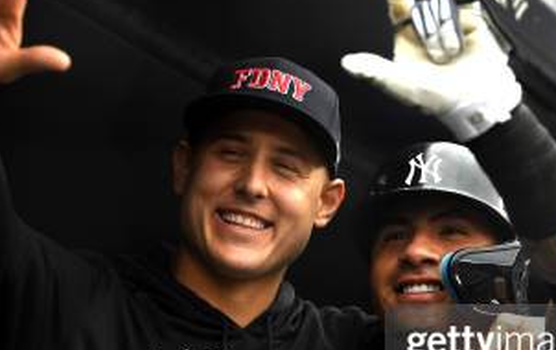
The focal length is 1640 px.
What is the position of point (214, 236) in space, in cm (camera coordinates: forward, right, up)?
(249, -10, -9)

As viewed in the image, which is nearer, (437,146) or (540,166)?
(540,166)

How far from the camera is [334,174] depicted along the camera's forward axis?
2682mm

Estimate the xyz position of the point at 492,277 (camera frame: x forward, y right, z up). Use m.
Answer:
(2.42, 0.32, -0.15)

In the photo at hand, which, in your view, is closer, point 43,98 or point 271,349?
point 271,349

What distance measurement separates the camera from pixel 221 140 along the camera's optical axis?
100 inches

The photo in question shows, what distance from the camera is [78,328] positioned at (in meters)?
2.38

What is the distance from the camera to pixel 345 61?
2119 mm

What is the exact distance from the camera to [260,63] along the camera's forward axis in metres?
2.56

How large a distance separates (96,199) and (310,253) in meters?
0.43

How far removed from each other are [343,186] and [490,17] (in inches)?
17.1

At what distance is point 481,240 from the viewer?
270 cm

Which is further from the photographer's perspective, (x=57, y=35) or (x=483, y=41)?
(x=57, y=35)

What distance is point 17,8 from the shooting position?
2.07 meters

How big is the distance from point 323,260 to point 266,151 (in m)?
0.75

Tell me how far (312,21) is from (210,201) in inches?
21.0

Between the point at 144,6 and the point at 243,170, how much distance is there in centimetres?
49

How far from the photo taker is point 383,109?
311 centimetres

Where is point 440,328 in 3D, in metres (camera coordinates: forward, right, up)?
(2.57, 0.26, -0.24)

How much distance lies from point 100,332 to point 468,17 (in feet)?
2.33

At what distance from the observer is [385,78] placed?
6.95 feet
